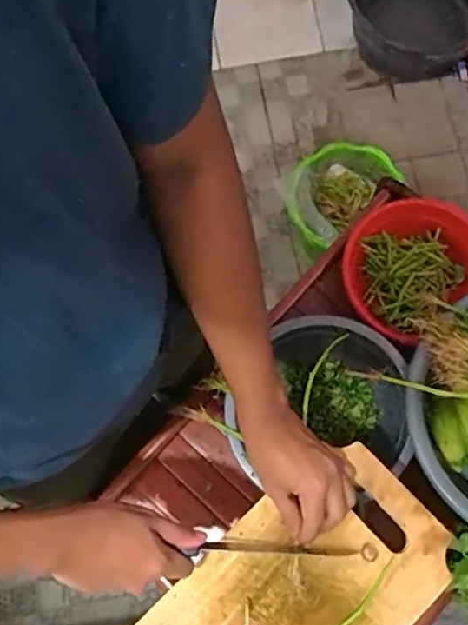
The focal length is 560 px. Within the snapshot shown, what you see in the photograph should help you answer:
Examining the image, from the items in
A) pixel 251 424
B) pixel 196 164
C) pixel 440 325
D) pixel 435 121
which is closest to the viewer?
pixel 196 164

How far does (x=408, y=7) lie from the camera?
154.7cm

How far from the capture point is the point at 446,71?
1.549 meters

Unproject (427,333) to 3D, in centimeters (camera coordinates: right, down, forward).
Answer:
(22.6, 2.5, 63.5)

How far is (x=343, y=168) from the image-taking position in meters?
1.278

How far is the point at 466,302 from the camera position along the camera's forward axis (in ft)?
2.231

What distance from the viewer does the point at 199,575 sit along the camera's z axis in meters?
0.527

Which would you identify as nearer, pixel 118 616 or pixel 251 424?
pixel 251 424

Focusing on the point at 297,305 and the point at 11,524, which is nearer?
the point at 11,524

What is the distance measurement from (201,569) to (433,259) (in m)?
0.517

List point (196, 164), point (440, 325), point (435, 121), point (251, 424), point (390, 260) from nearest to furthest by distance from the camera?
1. point (196, 164)
2. point (251, 424)
3. point (440, 325)
4. point (390, 260)
5. point (435, 121)

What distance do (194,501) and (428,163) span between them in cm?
118.9

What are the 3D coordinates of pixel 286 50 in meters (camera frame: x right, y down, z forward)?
(0.152, -0.739, 1.628)

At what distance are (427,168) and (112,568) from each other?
1393 millimetres

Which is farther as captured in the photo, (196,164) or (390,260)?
(390,260)

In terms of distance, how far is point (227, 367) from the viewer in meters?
0.481

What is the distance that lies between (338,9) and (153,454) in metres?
1.399

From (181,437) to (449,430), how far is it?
14.03 inches

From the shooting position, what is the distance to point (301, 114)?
1.541m

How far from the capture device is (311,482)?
1.575ft

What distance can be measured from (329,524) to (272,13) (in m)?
1.616

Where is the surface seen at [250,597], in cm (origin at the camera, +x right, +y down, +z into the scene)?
(1.6, 27.0, 51.5)

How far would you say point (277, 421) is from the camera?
49.5 cm
